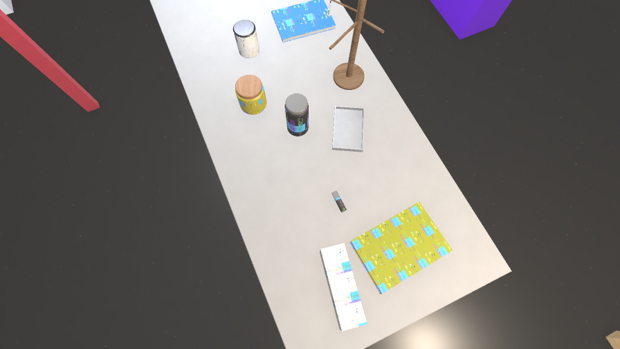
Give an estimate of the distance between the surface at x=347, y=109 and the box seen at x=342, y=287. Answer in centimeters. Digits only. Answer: 57.1
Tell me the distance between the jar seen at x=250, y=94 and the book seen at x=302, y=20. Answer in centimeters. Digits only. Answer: 41.4
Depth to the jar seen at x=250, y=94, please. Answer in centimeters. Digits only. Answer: 104.1
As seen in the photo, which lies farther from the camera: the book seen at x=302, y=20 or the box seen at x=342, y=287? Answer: book
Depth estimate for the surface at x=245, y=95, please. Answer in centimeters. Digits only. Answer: 104.0
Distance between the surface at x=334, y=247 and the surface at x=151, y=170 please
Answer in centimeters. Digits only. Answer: 120.6
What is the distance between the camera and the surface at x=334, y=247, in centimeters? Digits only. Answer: 92.0
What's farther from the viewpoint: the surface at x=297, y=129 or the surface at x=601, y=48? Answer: surface at x=601, y=48
